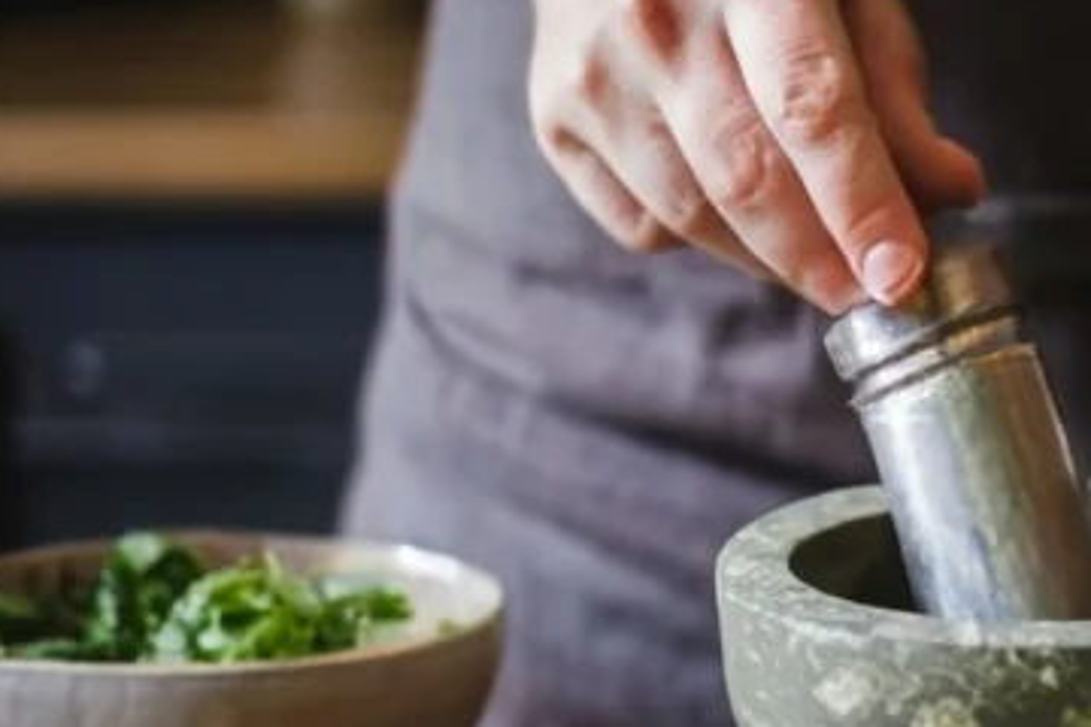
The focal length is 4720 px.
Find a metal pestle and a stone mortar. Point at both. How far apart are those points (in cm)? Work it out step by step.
Metal pestle: pixel (974, 449), depth ≈ 119.4 cm
Stone mortar: pixel (1044, 713), depth ≈ 114.2 cm
Gap in the image plane ≈ 6.6 cm
Depth gap = 119.4 - 114.2 = 5.2 cm
Total distance = √(gap in the image plane² + depth gap²) = √(6.6² + 5.2²) = 8.4 cm
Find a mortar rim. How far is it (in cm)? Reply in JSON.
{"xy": [856, 504], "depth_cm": 127.1}
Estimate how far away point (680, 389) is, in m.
1.547
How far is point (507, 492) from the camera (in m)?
1.586
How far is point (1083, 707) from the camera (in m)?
1.142
